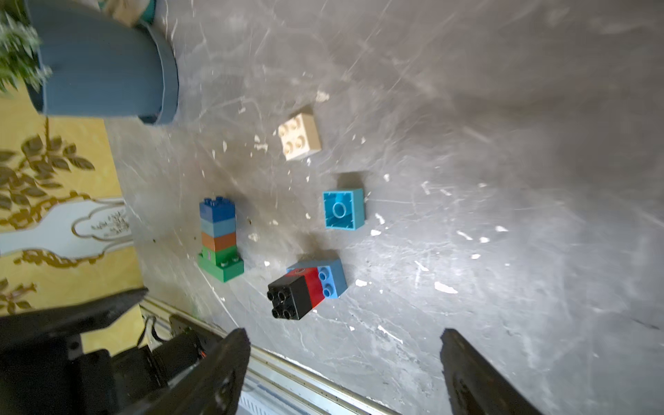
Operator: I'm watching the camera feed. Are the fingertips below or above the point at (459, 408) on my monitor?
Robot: above
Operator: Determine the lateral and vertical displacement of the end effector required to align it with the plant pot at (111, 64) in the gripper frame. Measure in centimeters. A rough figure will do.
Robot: left by 28 centimetres, up by 11 centimetres
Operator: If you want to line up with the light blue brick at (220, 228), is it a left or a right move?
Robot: left
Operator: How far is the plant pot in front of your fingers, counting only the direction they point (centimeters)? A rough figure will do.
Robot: about 27 centimetres
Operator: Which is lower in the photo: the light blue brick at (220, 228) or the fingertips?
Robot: the fingertips
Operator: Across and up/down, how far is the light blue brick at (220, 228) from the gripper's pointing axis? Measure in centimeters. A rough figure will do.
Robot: left by 16 centimetres, down by 7 centimetres
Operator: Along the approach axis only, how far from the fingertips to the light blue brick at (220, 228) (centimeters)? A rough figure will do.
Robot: about 20 centimetres
